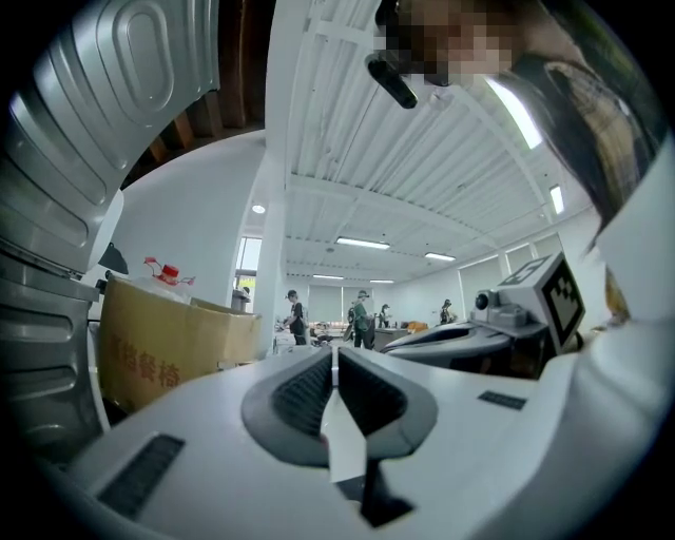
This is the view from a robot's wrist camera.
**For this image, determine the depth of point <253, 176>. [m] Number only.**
1.11

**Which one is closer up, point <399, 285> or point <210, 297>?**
point <210, 297>

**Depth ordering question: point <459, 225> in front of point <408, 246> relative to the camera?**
yep

